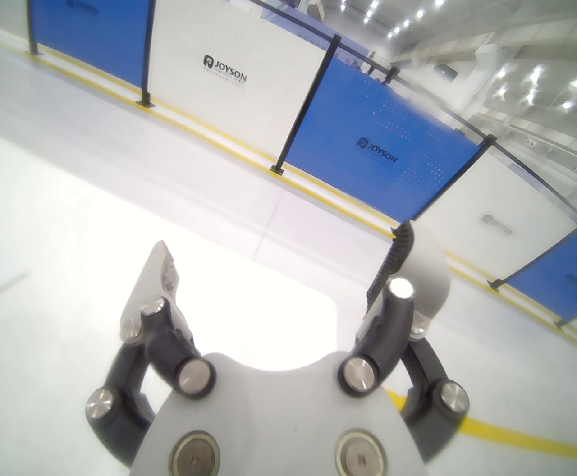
Q1. Distance from camera: which is greater, the point at (x=229, y=236) or the point at (x=332, y=158)?
A) the point at (x=229, y=236) B) the point at (x=332, y=158)
A1. B

Q2. depth of the point at (x=185, y=252)
A) 443 millimetres B) 942 millimetres
A2. A

Q3. Is it the case that the point at (x=230, y=322) lies farther from the camera than the point at (x=368, y=175)?
A) Yes B) No
A3. B

Q4. Please report the distance between the lens and the point at (x=63, y=219).
A) 163 millimetres B) 386 millimetres C) 251 millimetres D) 106 millimetres
A4. B

Q5. For this image, determine the depth of the point at (x=116, y=268).
A) 368 millimetres B) 178 millimetres
A5. A

Q6. How distant is the point at (x=332, y=158) from the point at (x=63, y=219)?
A) 1986 millimetres B) 1195 millimetres
A6. A

